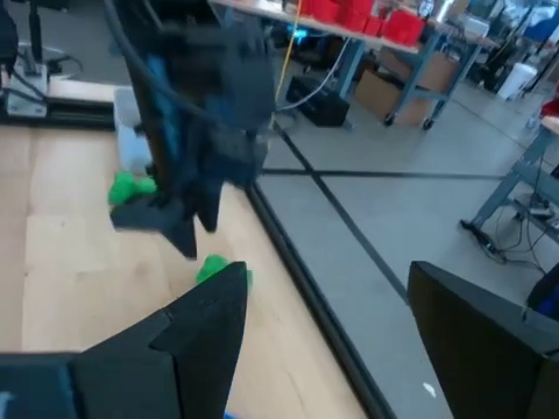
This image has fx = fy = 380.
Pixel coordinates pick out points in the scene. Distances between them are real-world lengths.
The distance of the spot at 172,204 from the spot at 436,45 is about 3.48 m.
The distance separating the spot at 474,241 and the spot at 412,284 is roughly 2.61 m.
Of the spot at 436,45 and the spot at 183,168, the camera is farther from the spot at 436,45.
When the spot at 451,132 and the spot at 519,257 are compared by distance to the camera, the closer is the spot at 519,257.
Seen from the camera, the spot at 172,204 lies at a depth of 0.33 m.
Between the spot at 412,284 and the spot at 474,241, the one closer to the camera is the spot at 412,284.
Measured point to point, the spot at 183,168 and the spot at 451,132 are 4.23 m apart.
